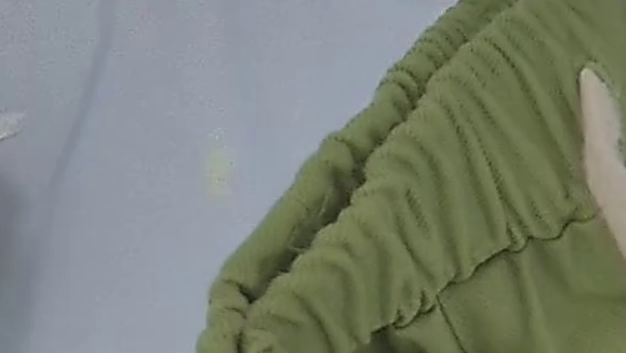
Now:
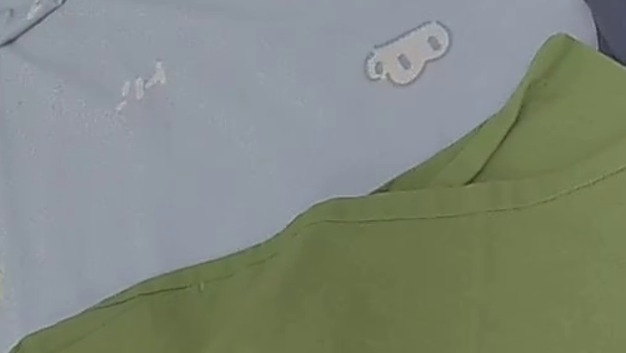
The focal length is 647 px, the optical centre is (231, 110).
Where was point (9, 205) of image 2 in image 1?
[234, 81]
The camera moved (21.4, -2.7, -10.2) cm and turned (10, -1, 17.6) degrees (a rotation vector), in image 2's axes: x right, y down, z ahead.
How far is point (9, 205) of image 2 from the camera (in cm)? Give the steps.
Match in image 1: (234, 81)
Lens distortion: too large to triangulate
Estimated depth ≈ 55.6 cm
